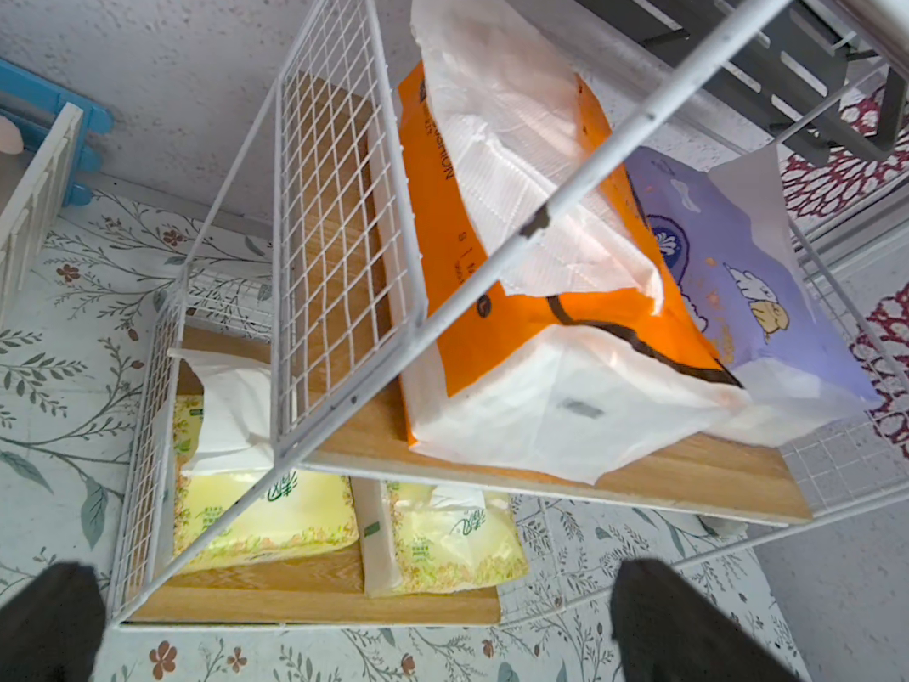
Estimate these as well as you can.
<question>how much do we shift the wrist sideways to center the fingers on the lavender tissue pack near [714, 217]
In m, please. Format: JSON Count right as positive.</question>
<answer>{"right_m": 0.176}</answer>
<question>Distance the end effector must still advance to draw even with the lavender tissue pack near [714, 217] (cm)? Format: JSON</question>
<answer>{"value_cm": 20.9}</answer>
